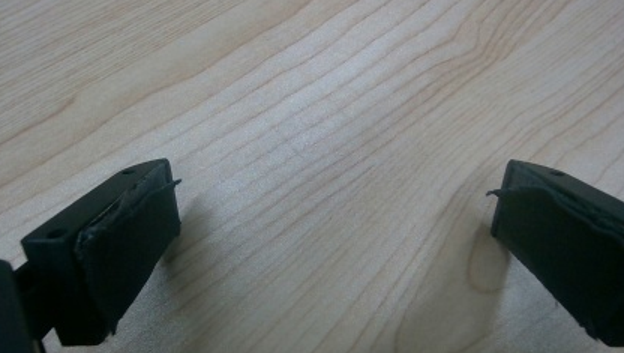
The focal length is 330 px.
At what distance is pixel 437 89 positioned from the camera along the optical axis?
0.379 ft

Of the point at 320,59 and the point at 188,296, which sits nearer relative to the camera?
the point at 188,296

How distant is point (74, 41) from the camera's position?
0.123 metres

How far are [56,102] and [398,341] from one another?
13.4cm

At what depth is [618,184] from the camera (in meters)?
0.103

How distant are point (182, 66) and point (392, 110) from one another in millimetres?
77

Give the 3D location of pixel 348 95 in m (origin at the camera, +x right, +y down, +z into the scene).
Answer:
(0.013, -0.028, 0.114)

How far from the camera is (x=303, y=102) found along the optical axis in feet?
0.370

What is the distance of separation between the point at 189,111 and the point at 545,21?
0.141 m

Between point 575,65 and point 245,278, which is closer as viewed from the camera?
point 245,278

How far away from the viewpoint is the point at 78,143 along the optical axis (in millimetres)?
107

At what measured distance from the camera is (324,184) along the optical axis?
10.1 cm

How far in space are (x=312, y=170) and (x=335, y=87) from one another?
33mm

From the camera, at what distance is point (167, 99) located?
0.113 metres

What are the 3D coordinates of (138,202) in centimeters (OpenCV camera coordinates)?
(-3.7, 0.5, 7.0)

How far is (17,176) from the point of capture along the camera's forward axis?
0.335ft

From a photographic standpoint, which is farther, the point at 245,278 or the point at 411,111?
the point at 411,111

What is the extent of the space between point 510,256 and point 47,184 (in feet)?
0.467

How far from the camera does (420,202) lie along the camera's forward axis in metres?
0.099

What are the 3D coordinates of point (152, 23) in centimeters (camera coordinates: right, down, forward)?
(-6.3, -6.0, 12.7)
